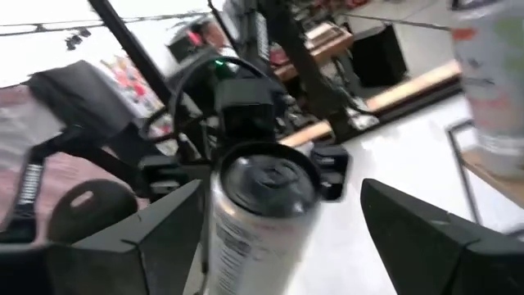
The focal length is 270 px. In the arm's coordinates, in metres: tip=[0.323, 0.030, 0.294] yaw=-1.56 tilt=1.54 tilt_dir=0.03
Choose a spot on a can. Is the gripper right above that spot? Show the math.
Can: pixel (488, 29)
Where the gripper would land: below the picture
Gap right in the picture ~ 0.152 m
Gap up in the picture ~ 0.096 m
Picture right, in the arm's axes = (cos(yaw), sin(yaw)) = (cos(-1.56), sin(-1.56)) = (0.011, -1.000)
Picture up, in the arm's axes = (-sin(yaw), cos(yaw)) = (1.000, 0.011)
Move = gap right * picture right + gap up * picture up = 0.152 * (0.011, -1.000) + 0.096 * (1.000, 0.011) = (0.098, -0.151) m
Goal = tip + move = (0.323, 0.030) + (0.098, -0.151) = (0.421, -0.121) m
Length of the move = sqrt(0.098**2 + (-0.151)**2) = 0.180 m
Lined up (within 0.02 m)? 0.180 >= 0.02, so no
